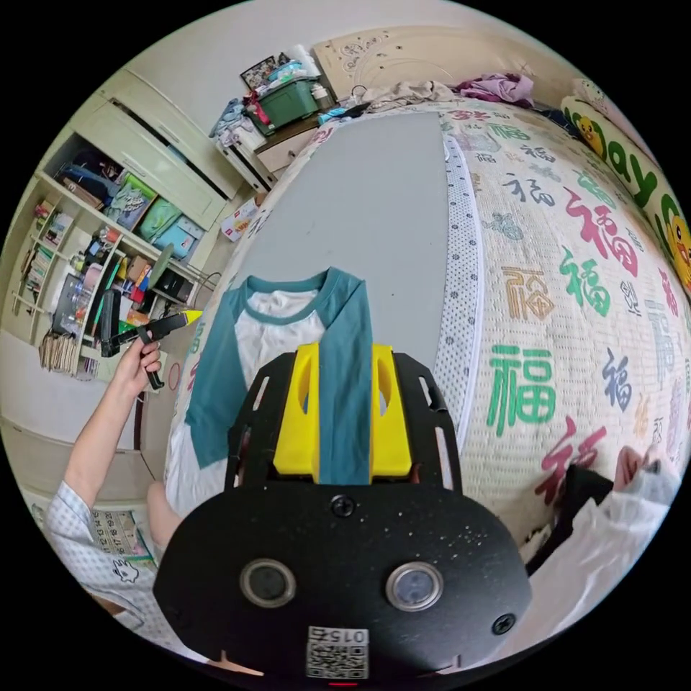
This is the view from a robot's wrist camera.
How far away does pixel (474,435) sit from the point where this was shot? Use inches. Digits only.
8.1
More than 31 inches between the camera and pixel (283,233)? Return a boolean.
False
What's nearer the camera in this picture, pixel (463,273) or pixel (177,286)?
pixel (463,273)
camera distance: pixel (267,329) less than pixel (507,422)? Return a boolean.
False
